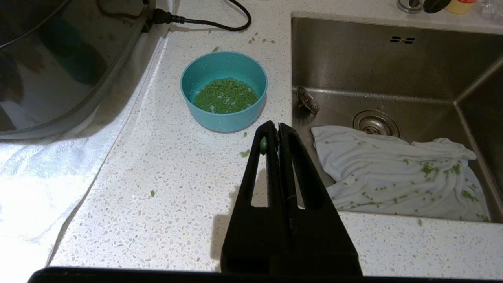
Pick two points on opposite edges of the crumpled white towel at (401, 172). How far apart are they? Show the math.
Real span: about 33.4 cm
Edges: (321, 166), (478, 179)
Span in the image = sqrt((478 - 321)^2 + (179 - 166)^2) = 158 px
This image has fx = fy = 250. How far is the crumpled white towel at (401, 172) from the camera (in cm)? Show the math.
Distance from the camera = focal length * real span / span in the image = 250 * 33.4 / 158 = 52.8 cm
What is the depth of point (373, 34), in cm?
49.2
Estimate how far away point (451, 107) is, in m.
0.599
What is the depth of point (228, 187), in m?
0.286
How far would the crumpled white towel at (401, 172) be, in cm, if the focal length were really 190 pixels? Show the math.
Distance from the camera = focal length * real span / span in the image = 190 * 33.4 / 158 = 40.2 cm
